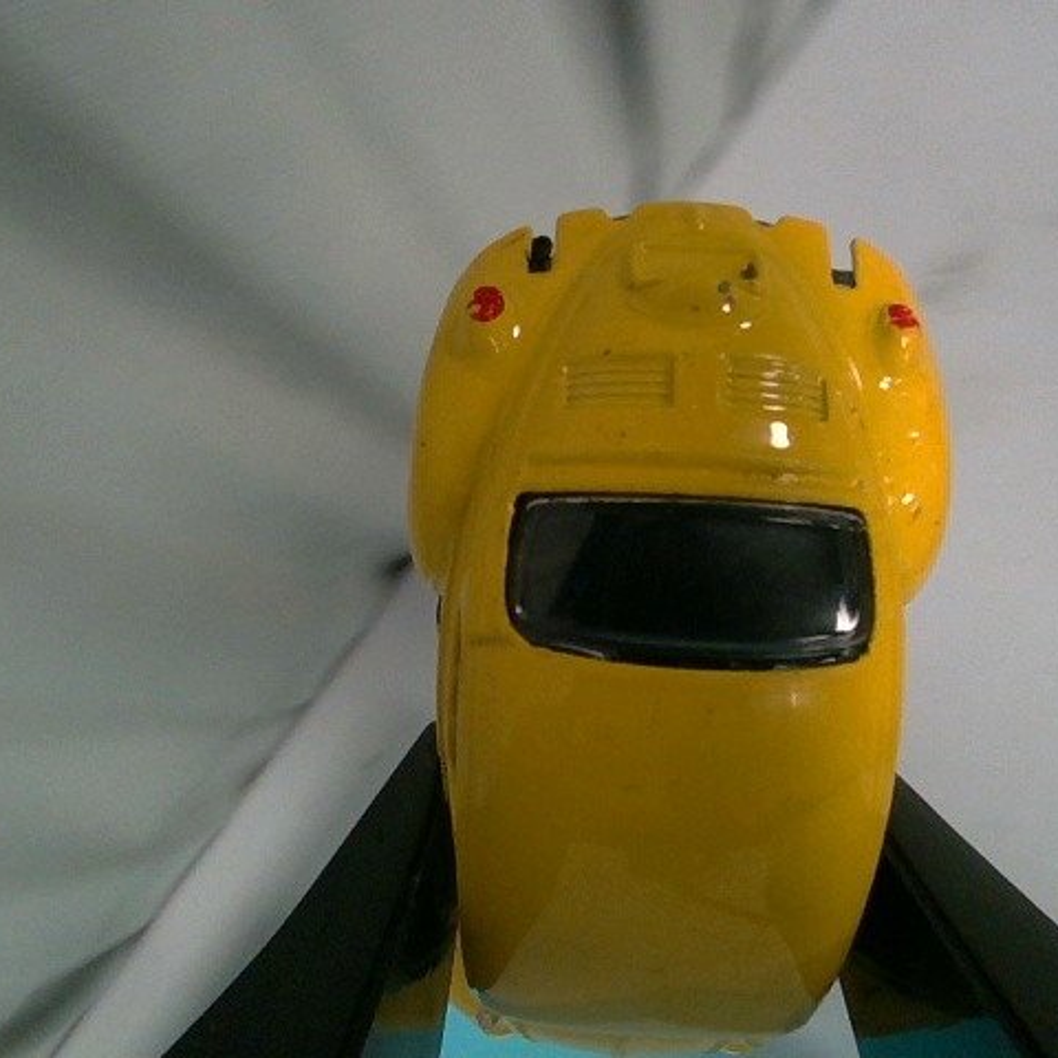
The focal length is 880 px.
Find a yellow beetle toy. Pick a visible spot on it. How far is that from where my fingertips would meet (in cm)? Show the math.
Where the fingertips would meet: pixel (616, 727), depth ≈ 10.2 cm
Yellow beetle toy: pixel (682, 642), depth ≈ 6.5 cm
Ahead = object depth - fingertip depth = 6.5 - 10.2 = -3.7 cm
Right of the fingertips ≈ 0.2 cm
Down from the fingertips ≈ -1.4 cm
Straight-line distance = sqrt(ahead^2 + right^2 + down^2) = sqrt((-3.7)^2 + 0.2^2 + (-1.4)^2) = 4.0 cm
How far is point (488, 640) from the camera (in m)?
0.07
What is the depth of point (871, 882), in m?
0.07
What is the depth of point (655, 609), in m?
0.07
